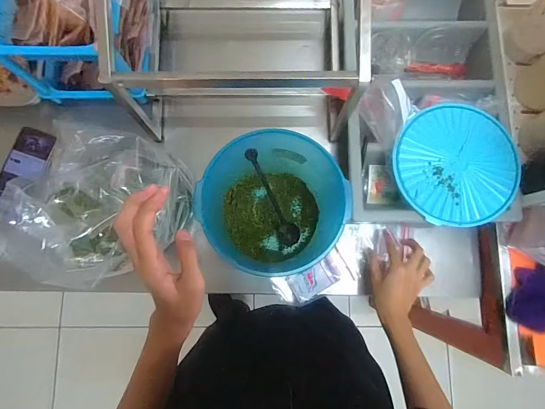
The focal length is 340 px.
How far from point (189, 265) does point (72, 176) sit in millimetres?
363

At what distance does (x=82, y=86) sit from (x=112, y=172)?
0.23 m

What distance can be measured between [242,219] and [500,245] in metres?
0.46

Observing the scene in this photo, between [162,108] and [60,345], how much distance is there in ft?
3.92

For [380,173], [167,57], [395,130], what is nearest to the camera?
[395,130]

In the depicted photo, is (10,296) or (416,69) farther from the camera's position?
(10,296)

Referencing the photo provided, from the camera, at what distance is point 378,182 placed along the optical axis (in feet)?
2.07

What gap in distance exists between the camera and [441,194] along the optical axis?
0.56 meters

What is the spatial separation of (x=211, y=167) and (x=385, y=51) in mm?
382

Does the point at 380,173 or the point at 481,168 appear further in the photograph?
the point at 380,173

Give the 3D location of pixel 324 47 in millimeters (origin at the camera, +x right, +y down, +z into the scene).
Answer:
(117, -353, 756)

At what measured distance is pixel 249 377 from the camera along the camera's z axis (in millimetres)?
490

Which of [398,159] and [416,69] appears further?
[416,69]

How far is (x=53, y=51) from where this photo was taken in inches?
20.26

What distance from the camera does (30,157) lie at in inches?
26.08

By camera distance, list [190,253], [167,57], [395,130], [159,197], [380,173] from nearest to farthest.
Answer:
[159,197], [190,253], [395,130], [380,173], [167,57]

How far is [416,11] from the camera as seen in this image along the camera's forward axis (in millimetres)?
697

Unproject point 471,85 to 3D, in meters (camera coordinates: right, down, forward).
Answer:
(0.368, -0.220, 0.625)

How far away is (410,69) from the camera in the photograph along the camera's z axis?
2.227 ft

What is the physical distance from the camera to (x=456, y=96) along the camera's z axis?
2.064 ft

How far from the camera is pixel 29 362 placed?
1.36m

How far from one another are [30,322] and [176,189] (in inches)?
48.26

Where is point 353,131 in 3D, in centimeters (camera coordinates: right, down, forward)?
(14.0, -12.6, 57.7)
